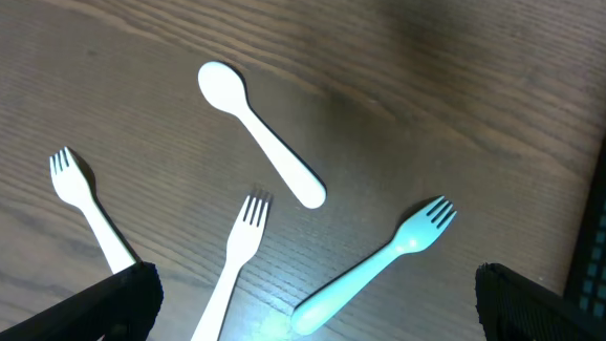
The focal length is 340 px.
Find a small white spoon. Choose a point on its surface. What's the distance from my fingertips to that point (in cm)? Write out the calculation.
Where the fingertips would meet: at (310, 282), depth: about 9.5 cm
Small white spoon: at (265, 145), depth: about 29.0 cm
Forward = object depth - fingertip depth = 29.0 - 9.5 = 19.5 cm
Right of the fingertips: about -4.0 cm
Down from the fingertips: about -4.7 cm
Straight-line distance = sqrt(forward^2 + right^2 + down^2) = sqrt(19.5^2 + (-4.0)^2 + (-4.7)^2) = 20.5 cm
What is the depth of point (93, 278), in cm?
28.8
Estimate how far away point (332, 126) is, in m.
0.290
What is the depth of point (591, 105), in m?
0.278
